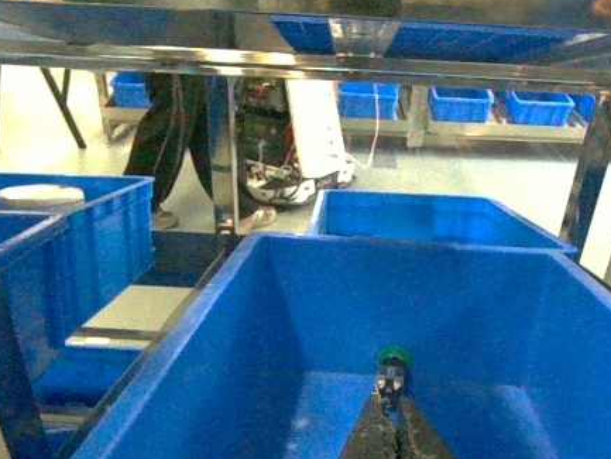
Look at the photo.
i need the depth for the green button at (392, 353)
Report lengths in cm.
65.5 cm

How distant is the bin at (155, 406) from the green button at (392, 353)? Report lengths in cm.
39.3 cm

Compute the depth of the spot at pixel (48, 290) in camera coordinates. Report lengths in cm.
67.7 cm

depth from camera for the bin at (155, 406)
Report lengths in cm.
31.3 cm

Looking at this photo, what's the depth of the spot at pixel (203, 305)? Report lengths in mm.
432 mm

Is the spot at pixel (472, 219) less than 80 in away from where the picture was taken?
yes

